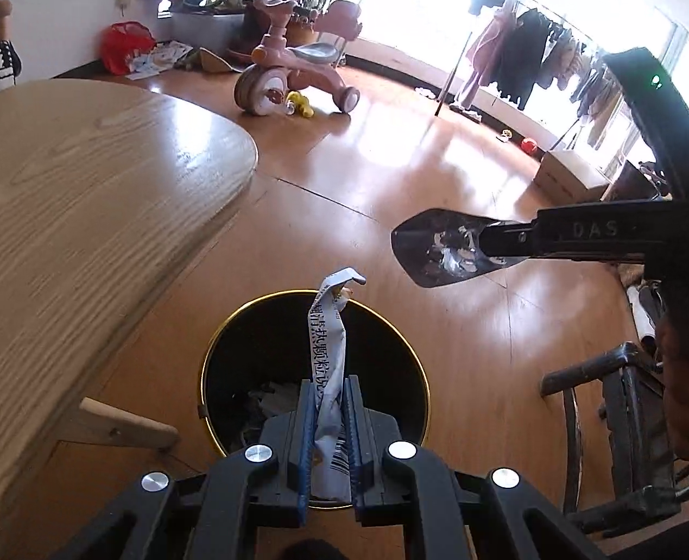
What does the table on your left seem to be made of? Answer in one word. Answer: Wood
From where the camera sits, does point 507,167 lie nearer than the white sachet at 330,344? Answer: no
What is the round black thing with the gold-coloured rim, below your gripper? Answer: A trash bin
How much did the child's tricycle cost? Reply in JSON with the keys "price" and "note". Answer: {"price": null, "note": "I can't tell what the tricycle cost from this photo."}
